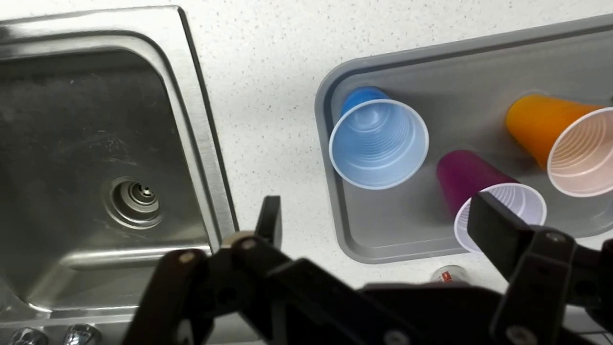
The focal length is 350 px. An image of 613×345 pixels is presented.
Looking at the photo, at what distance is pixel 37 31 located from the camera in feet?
1.287

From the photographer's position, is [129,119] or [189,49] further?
[129,119]

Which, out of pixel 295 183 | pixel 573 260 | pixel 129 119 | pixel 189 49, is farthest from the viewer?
pixel 129 119

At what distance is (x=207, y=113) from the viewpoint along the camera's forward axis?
43.9 cm

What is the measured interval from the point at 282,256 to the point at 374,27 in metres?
0.354

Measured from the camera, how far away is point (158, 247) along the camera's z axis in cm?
67.6

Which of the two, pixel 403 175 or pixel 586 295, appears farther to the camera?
pixel 403 175

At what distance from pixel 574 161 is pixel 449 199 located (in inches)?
5.31

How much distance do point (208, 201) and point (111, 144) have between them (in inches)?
8.48

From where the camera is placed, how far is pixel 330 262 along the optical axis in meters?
0.550

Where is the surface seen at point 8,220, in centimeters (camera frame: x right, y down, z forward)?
(-52.8, 8.3, 61.8)

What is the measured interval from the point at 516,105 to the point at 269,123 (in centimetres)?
30.3

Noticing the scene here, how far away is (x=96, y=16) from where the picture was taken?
15.31 inches

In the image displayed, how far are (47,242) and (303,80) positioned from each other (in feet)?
1.984

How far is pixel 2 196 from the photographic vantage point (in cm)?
61.4

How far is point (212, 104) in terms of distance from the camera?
43.9 cm

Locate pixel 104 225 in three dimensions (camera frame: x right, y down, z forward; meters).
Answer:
(-0.386, 0.100, 0.665)

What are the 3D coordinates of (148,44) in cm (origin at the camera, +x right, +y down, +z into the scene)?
(-18.2, -14.6, 40.0)

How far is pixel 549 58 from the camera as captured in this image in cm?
40.5

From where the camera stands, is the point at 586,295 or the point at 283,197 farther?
the point at 283,197

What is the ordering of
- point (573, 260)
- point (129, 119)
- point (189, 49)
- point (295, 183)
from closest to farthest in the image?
1. point (573, 260)
2. point (189, 49)
3. point (295, 183)
4. point (129, 119)

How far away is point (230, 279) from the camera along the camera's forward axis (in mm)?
114

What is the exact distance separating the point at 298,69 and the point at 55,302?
0.604 m
